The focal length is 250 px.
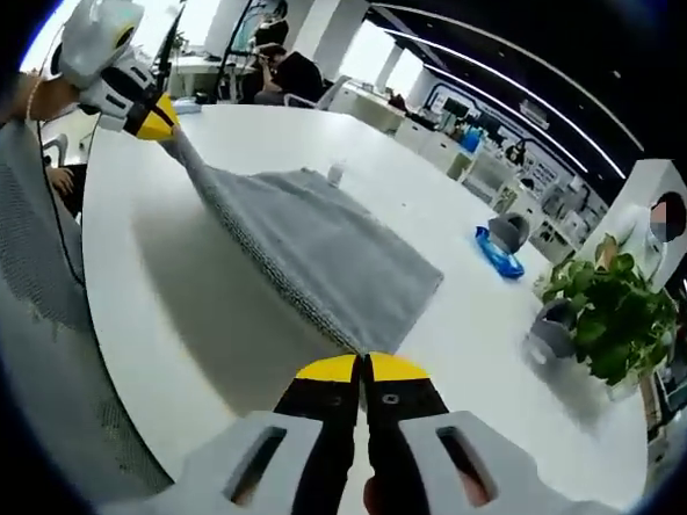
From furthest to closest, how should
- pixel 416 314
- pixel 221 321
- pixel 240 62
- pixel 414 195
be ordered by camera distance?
pixel 240 62, pixel 414 195, pixel 416 314, pixel 221 321

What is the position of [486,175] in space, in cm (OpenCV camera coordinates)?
(157.9, -89.4, 227.6)

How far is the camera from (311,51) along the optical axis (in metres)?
3.262

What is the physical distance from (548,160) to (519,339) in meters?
6.574

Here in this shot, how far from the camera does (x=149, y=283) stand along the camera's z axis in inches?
7.85

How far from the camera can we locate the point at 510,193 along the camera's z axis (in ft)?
7.049

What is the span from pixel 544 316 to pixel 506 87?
6.763 m

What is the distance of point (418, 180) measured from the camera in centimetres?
73.9

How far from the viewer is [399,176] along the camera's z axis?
2.265ft

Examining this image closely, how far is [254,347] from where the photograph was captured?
0.209m

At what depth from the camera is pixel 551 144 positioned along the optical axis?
3.931 meters

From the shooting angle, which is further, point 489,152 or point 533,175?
point 533,175

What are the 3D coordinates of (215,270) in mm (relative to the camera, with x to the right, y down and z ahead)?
(-143, 16, 248)

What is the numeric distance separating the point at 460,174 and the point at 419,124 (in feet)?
2.498

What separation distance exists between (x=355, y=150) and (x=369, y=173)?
0.162 m

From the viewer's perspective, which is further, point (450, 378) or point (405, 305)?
point (405, 305)

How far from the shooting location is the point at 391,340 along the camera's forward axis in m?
0.267

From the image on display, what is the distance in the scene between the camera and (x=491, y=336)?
13.16 inches

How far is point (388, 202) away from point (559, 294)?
46.3 cm

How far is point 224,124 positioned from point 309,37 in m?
4.534

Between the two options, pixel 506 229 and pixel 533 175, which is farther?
pixel 533 175

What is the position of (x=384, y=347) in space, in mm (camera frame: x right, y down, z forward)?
(44, 100, 256)

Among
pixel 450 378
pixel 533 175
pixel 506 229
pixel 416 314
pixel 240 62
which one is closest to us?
pixel 450 378
